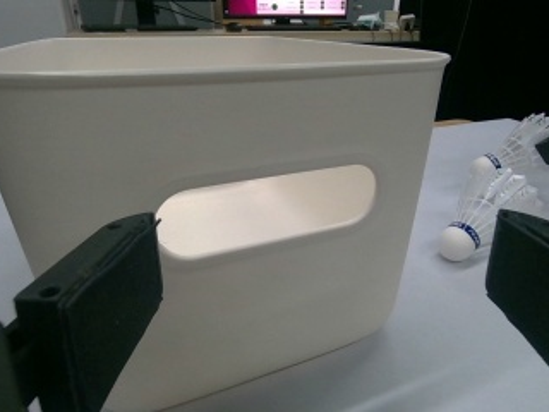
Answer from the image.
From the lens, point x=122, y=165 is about 112 mm away.
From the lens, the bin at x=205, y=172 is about 122 mm away.
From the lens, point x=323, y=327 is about 183 mm away.
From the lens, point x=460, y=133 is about 594 mm away.
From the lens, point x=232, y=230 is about 311 mm away.
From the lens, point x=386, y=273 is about 185 mm away.
